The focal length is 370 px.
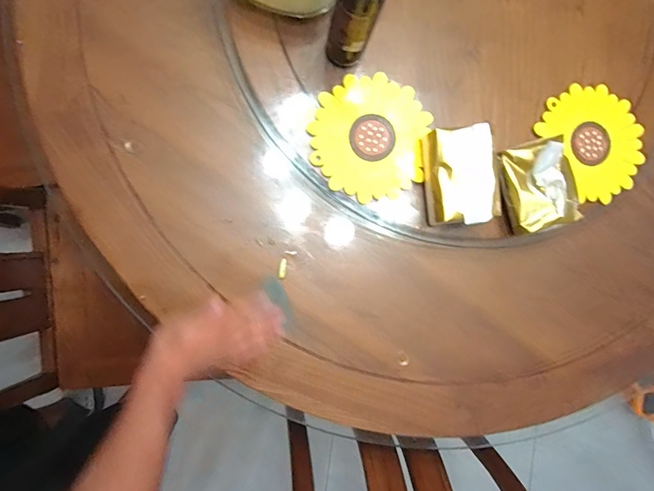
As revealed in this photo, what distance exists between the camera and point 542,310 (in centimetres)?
64.4

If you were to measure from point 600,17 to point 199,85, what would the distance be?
669mm

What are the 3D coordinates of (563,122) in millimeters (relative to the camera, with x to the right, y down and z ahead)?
(380, -198, 592)

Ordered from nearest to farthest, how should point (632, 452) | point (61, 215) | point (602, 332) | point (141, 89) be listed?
point (141, 89) → point (602, 332) → point (61, 215) → point (632, 452)

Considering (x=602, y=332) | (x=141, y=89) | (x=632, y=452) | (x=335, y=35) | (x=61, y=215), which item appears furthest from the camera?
(x=632, y=452)

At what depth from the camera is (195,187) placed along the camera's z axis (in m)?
0.57

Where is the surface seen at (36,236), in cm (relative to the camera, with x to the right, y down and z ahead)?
(-67.8, -2.1, 87.0)

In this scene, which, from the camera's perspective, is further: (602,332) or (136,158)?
(602,332)

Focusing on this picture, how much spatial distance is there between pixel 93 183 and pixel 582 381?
0.87 m

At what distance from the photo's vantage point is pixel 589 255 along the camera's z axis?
0.65 m

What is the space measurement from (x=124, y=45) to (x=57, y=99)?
0.420ft

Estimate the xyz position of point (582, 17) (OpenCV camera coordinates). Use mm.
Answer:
(426, -380, 615)

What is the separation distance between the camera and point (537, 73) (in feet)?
1.99

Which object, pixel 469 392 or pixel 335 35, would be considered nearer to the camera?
pixel 335 35

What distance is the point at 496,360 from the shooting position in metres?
0.63

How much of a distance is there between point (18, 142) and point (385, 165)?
82.6cm

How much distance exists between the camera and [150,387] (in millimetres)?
451

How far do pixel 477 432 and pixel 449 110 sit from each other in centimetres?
52.8

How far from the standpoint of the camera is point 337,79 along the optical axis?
0.56 metres

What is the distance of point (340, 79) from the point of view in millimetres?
555

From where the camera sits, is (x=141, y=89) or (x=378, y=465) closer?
(x=141, y=89)

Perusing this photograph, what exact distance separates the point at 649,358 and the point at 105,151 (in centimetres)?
97.9

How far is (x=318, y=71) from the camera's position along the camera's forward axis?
0.55 m
